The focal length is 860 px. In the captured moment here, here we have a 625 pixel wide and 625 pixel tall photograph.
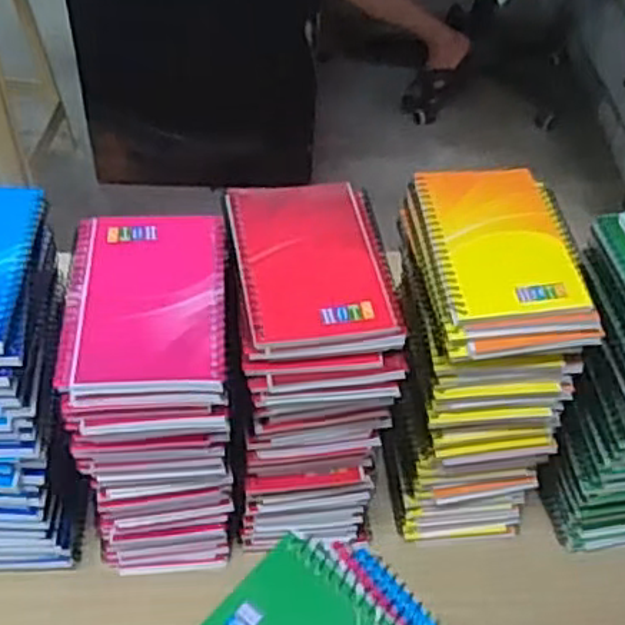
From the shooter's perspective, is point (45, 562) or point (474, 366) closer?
point (474, 366)

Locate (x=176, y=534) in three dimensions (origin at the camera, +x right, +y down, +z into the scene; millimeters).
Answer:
(-98, 161, 622)

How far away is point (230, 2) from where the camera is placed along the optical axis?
7.466 feet

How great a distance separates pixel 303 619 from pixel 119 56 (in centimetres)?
212.7

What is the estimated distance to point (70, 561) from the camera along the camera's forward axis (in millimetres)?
633

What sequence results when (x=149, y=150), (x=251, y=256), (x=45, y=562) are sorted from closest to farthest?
1. (x=251, y=256)
2. (x=45, y=562)
3. (x=149, y=150)

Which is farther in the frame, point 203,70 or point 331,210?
point 203,70

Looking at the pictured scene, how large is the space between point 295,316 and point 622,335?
0.722 ft

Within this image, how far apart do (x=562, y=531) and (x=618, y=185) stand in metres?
2.241

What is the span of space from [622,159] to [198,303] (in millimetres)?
2511

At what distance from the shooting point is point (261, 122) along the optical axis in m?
2.463

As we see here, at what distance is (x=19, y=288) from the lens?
0.504m

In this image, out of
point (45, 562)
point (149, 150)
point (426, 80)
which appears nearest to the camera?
point (45, 562)

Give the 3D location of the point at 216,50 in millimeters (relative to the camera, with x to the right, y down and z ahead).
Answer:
(-260, -710, 2342)

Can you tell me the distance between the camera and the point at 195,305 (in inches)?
19.60

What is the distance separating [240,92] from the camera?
241.6cm

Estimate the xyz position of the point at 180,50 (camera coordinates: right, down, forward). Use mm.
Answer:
(-356, -708, 2332)

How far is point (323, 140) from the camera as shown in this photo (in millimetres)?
2919

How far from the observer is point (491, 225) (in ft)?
1.805

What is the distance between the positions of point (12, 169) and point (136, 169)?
37.6 centimetres

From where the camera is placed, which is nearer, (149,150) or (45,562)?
(45,562)

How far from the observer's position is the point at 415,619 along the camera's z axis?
1.432 feet

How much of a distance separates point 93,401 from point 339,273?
0.160 m
